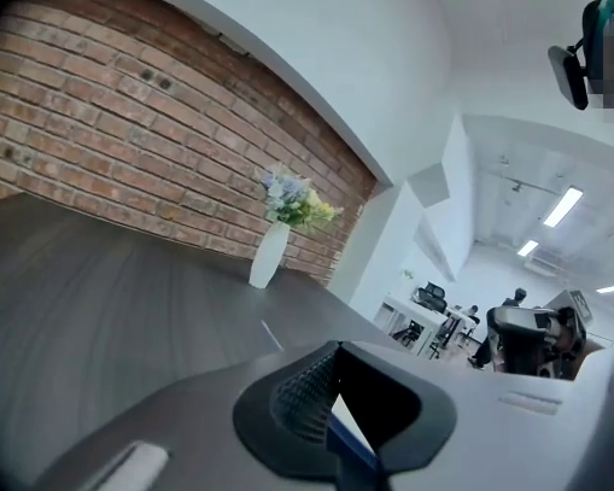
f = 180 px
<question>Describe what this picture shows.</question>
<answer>A wide-angle, tilted view from a gripper with dark jaws over a dark tabletop, with flowers in a vase near a brick wall and a bright white room with people and equipment in the background.</answer>
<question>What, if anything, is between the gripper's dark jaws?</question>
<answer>A thin blue and white object</answer>
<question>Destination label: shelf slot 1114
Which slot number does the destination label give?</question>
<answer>Slot 1114</answer>
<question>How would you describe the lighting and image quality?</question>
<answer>The room is brightly lit, but the wide-angle image is distorted and somewhat soft.</answer>
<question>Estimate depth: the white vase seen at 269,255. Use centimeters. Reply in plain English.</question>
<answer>From the viewpoint of this photo, the white vase seen at 269,255 is 52.0 centimeters away.</answer>
